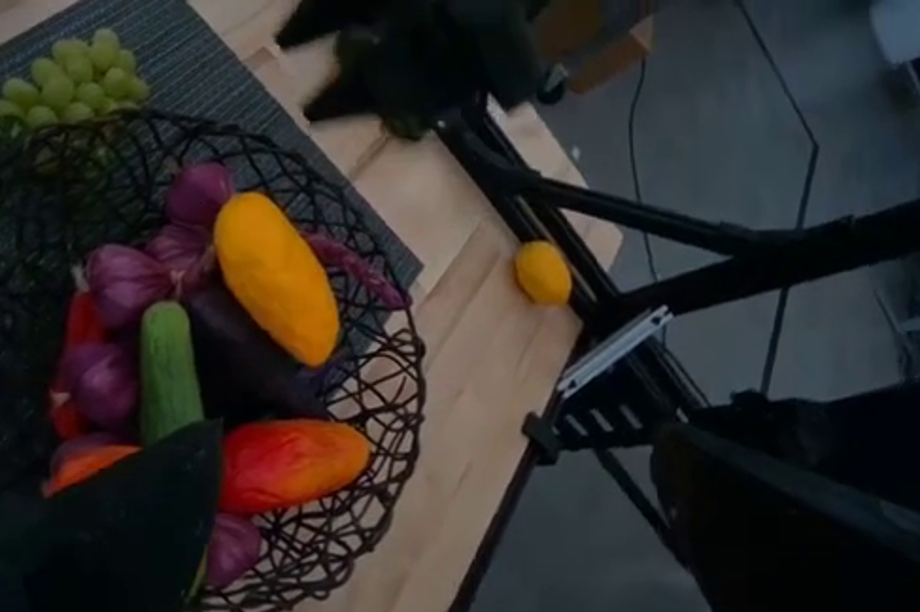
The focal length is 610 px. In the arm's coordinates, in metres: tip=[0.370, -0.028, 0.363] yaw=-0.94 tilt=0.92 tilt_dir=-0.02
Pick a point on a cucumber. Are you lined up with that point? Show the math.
Cucumber: at (172, 408)
Where the gripper would land if lowered straight down: (43, 530)
Gap right in the image ~ 0.036 m
Gap up in the image ~ 0.061 m
Image right, in the arm's axes = (cos(yaw), sin(yaw)) = (cos(-0.94), sin(-0.94)) = (0.590, -0.808)
Image up, in the arm's axes = (-sin(yaw), cos(yaw)) = (0.808, 0.590)
Move = gap right * image right + gap up * image up = 0.036 * (0.590, -0.808) + 0.061 * (0.808, 0.590) = (0.071, 0.007) m
Goal = tip + move = (0.370, -0.028) + (0.071, 0.007) = (0.441, -0.021) m
Distance to move = sqrt(0.071**2 + 0.007**2) = 0.071 m
Lined up (within 0.02 m)? 0.071 >= 0.02, so no
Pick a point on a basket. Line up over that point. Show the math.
Basket: at (68, 197)
Where the gripper would land if lowered straight down: (43, 530)
Gap right in the image ~ -0.028 m (measured in the arm's xy plane; from this camera angle, the point appears right of the landing spot)
Gap up in the image ~ 0.200 m
Image right, in the arm's axes = (cos(yaw), sin(yaw)) = (cos(-0.94), sin(-0.94)) = (0.590, -0.808)
Image up, in the arm's axes = (-sin(yaw), cos(yaw)) = (0.808, 0.590)
Move = gap right * image right + gap up * image up = -0.028 * (0.590, -0.808) + 0.200 * (0.808, 0.590) = (0.145, 0.141) m
Goal = tip + move = (0.370, -0.028) + (0.145, 0.141) = (0.515, 0.113) m
Distance to move = sqrt(0.145**2 + 0.141**2) = 0.202 m
Lined up already (within 0.02 m)? 0.202 >= 0.02, so no
